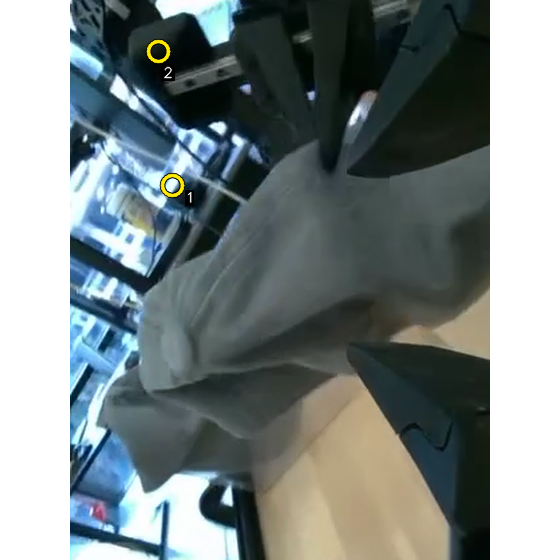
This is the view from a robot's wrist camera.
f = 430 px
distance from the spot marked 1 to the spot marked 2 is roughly 943 millimeters
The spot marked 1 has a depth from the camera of 1164 millimeters.
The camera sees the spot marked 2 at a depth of 253 millimeters.
